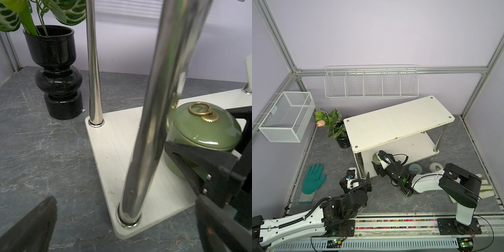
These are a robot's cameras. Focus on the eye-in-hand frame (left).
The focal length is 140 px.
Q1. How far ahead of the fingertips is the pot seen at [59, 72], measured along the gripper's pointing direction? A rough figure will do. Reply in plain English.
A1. The forward distance from the fingertips along the gripper's axis to the pot seen at [59, 72] is 25 cm.

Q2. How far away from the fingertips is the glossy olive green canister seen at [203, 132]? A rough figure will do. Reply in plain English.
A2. The distance separating the glossy olive green canister seen at [203, 132] from the fingertips is 11 cm.

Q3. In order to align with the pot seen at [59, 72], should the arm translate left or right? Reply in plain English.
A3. Aligning the TCP with the pot seen at [59, 72] requires a shift to the left.

